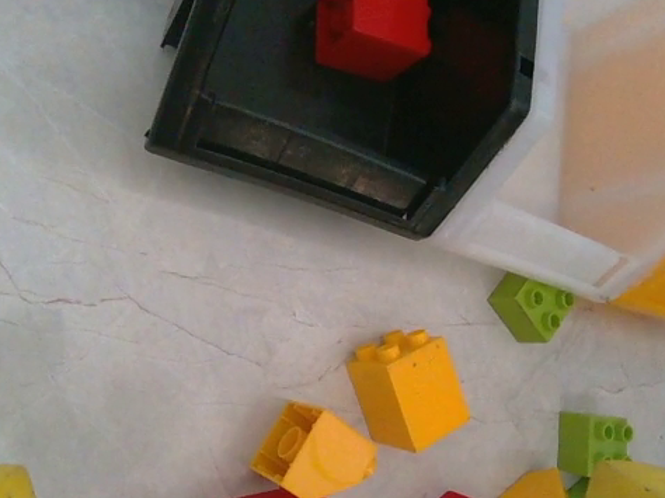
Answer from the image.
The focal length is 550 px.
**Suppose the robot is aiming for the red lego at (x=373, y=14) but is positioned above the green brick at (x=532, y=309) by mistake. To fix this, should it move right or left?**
left

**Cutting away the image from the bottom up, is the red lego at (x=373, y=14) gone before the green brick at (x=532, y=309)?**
no

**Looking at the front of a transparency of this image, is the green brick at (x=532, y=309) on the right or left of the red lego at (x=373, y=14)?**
right

